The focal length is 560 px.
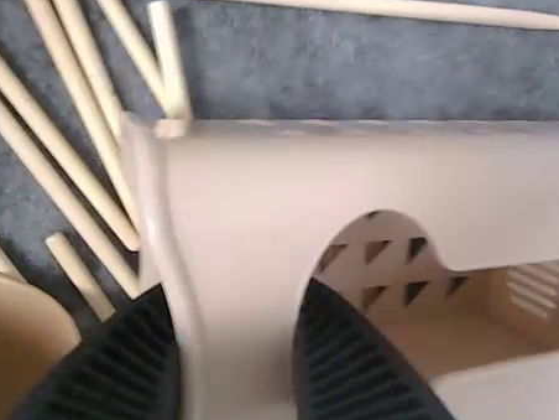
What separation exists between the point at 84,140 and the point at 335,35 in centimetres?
8.7

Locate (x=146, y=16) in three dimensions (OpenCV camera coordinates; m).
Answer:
(-0.041, -0.059, 0.168)

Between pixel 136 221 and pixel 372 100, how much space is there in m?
0.088

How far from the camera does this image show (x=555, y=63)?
200 mm

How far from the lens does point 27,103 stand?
165mm

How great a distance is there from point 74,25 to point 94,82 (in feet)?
0.055

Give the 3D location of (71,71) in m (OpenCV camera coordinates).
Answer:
(-0.060, -0.040, 0.161)

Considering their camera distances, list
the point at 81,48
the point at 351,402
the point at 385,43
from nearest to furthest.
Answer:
1. the point at 351,402
2. the point at 81,48
3. the point at 385,43

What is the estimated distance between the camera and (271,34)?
0.581 ft

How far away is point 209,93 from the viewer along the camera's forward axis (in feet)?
0.580

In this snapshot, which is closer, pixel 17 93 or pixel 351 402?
pixel 351 402

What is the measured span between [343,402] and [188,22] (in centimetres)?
12.6

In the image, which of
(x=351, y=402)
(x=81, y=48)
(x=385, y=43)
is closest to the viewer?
(x=351, y=402)

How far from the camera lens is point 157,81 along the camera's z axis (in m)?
0.172

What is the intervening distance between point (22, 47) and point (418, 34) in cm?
12.5

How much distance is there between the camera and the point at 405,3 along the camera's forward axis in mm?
183

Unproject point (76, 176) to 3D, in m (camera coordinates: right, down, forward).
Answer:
(-0.063, -0.010, 0.172)

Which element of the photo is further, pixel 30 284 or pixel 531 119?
pixel 531 119

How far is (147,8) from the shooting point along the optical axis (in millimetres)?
168

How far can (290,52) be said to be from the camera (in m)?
0.179

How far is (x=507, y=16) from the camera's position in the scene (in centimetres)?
19.1

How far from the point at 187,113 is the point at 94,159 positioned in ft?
0.105

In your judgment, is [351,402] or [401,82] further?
[401,82]
